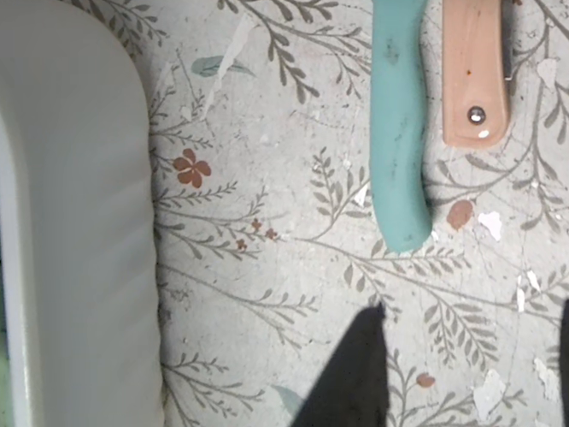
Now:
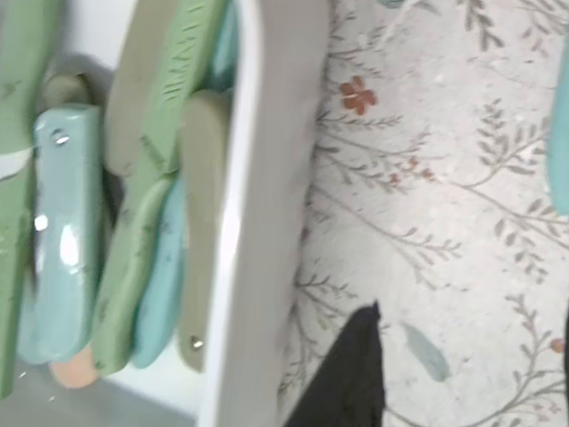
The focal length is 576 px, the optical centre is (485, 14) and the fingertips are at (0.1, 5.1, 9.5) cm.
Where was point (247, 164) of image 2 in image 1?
[25, 264]
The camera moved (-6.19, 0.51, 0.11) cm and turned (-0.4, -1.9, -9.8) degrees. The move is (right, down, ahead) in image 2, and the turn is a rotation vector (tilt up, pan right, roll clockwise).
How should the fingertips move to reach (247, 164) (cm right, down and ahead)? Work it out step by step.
In image 1: (25, 264)
Lens distortion: small
With the camera's turn undone = (25, 264) rotated by (0.4, 1.9, 9.8) degrees = (22, 175)
Disparity in x = 22 - 247 = -225 px
Pixels from centre = 22 - 485 = -463 px
Depth = (focal length × move right - pixels from centre × move ahead) / disparity = (576 × (-6.19) - (-463) × 0.11) / (-225) = (-3565.44 - (-50.93)) / (-225) = -3514.51 / (-225) = 15.6 cm
Right of the camera ≈ -6.4 cm
Down from the camera ≈ 3.8 cm
Offset = (right, down, depth) - fingertips = (-6.4, 3.8, 15.6) - (0.1, 5.1, 9.5) = (-6.5, -1.3, 6.1) cm
Between the fingers? no
